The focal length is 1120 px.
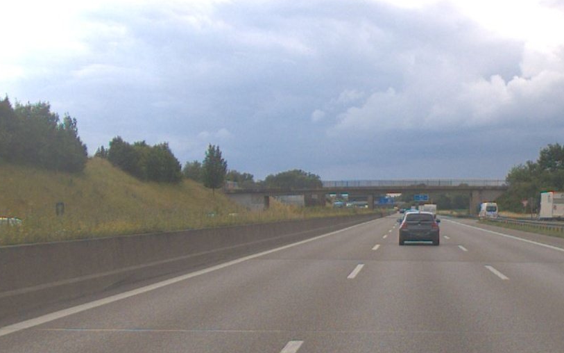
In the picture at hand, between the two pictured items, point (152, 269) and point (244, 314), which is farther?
point (152, 269)

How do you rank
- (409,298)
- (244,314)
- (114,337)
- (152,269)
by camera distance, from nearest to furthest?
(114,337)
(244,314)
(409,298)
(152,269)

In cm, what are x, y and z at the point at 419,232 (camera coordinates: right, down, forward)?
(572, 223, 4650)

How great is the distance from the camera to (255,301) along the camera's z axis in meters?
18.4

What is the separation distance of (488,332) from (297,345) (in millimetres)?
2606

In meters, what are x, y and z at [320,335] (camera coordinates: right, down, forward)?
(0.47, 1.81, 13.41)

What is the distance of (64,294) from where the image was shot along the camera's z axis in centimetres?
1858

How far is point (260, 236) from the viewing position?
141 ft

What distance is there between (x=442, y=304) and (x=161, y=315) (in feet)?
14.5

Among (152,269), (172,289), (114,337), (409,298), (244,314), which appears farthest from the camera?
(152,269)

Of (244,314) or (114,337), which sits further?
(244,314)

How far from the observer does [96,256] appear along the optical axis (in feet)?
68.7

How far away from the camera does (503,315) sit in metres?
15.8

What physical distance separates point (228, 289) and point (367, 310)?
16.0 ft

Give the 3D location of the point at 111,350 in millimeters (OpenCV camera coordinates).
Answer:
(-1801, 1768, 12242)

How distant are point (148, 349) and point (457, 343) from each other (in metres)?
3.42

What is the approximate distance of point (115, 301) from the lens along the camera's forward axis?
61.7ft

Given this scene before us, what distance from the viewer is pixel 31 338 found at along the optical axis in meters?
13.5

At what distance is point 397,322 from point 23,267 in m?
5.79

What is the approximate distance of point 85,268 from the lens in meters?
20.1

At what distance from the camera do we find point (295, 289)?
69.0 feet

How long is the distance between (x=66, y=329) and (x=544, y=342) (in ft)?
19.7

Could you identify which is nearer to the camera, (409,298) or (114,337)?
(114,337)
